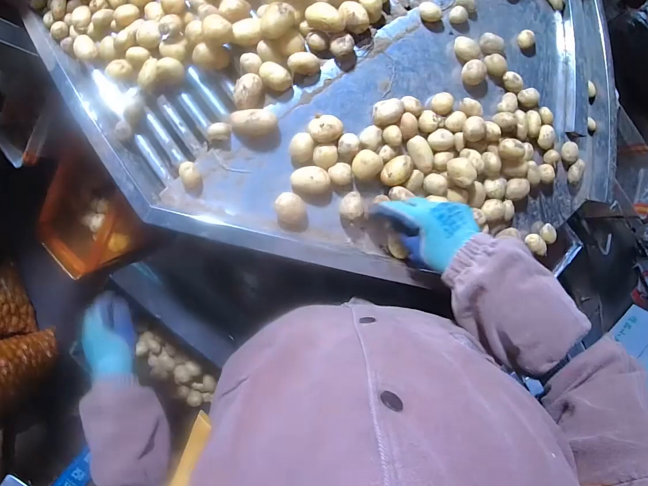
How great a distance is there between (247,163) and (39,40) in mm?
422

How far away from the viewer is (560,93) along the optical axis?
47.7cm

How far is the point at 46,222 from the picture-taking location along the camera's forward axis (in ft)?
2.06

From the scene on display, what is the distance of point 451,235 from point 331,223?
0.18 m

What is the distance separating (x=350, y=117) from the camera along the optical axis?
0.47 meters

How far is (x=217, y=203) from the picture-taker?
0.48 meters

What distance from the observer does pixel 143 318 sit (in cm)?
72.6

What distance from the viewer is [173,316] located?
24.50 inches

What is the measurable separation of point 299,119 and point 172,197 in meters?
0.22

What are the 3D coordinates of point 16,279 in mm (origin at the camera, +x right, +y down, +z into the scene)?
(-1384, 181, 1148)

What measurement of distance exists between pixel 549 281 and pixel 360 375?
237mm

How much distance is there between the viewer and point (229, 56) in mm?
440

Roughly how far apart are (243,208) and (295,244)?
93 mm

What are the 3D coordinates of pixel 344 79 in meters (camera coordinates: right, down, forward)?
(0.033, -0.229, 0.460)

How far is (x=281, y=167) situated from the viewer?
481 mm

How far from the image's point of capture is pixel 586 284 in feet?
3.87

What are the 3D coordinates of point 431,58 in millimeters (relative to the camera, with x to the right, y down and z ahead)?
(166, -270, 458)
